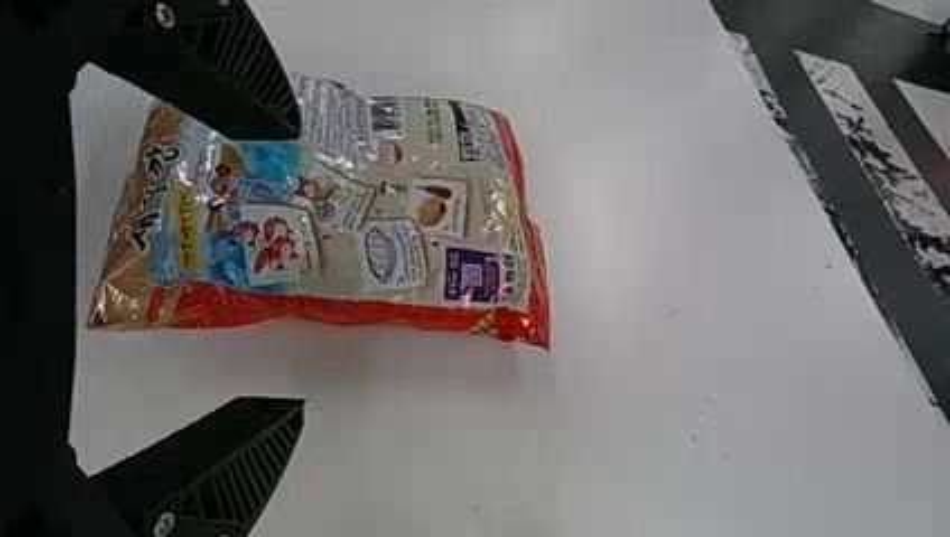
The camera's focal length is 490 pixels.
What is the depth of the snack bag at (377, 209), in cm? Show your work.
Physical size ≈ 19.7 cm
Edges: (122, 199), (525, 215)
Size in the image = √((525 - 122)² + (215 - 199)²) = 403 px
Depth = focal length × physical size / size in the image = 490 × 19.7 / 403 = 24.0 cm
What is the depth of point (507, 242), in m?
0.263
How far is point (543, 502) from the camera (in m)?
0.249
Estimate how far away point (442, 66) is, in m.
0.386
